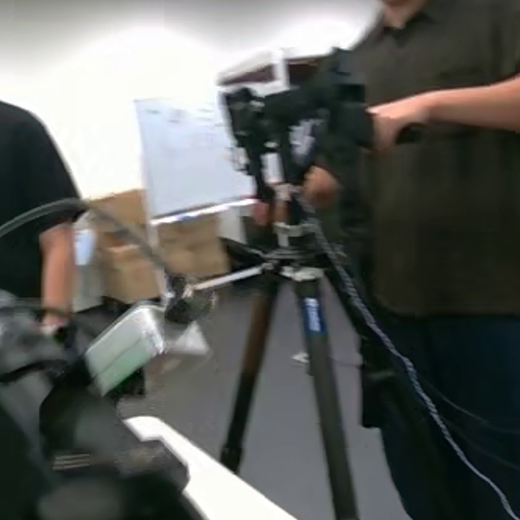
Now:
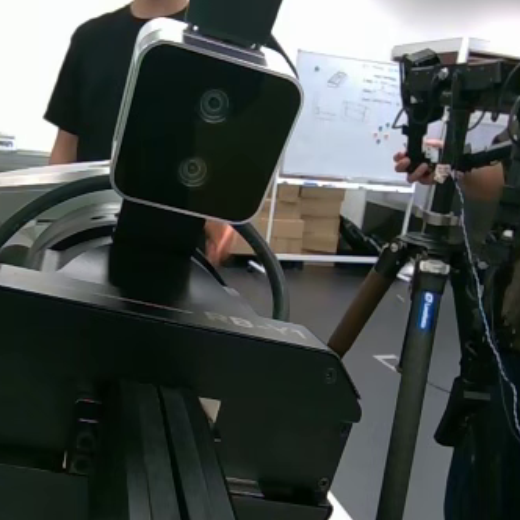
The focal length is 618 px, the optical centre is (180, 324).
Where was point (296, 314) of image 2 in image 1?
[214, 341]
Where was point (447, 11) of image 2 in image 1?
[253, 31]
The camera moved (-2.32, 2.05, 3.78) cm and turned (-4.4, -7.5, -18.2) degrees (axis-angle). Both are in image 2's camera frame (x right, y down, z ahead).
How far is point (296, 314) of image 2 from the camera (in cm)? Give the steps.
Same point in image 1: (214, 341)
Lens distortion: small
With the camera's turn undone = (214, 341) rotated by (4.4, 7.5, 18.2) degrees = (295, 317)
Disparity in y = 317 - 314 = 3 px, too small to triangulate
Depth ≈ 424.0 cm
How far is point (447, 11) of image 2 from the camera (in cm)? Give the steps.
Same point in image 1: (253, 31)
Lens distortion: small
With the camera's turn undone = (253, 31) rotated by (4.4, 7.5, 18.2) degrees = (444, 14)
Disparity in x = 444 - 447 = -3 px, too small to triangulate
Depth ≈ 535.4 cm
